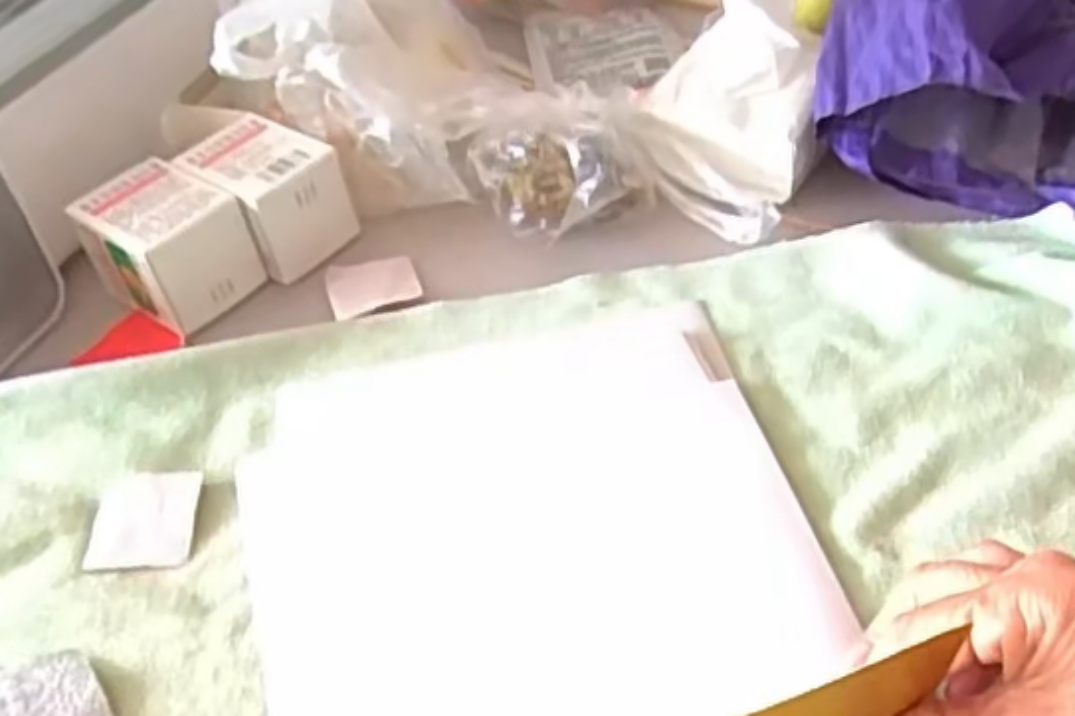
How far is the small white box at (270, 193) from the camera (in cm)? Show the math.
Edge pixels: (165, 112), (305, 275)
Real span ≈ 10.7 cm
Span in pixels = √((305 − 165)² + (275 − 112)²) = 215 px
Focal length ≈ 1120 px
Distance from the camera = focal length × real span ÷ span in pixels = 1120 × 10.7 ÷ 215 = 55.7 cm
